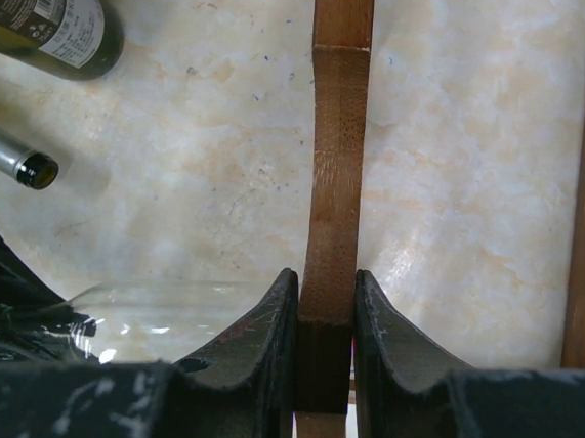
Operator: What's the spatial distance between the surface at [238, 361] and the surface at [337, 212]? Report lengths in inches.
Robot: 2.4 in
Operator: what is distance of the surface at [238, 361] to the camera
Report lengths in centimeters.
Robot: 7.8 cm
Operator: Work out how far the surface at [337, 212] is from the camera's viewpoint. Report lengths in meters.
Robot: 0.127 m
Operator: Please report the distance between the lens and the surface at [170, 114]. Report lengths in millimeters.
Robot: 385 mm
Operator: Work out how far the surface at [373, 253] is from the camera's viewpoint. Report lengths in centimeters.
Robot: 37.2 cm
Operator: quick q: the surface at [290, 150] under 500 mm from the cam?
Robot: Yes
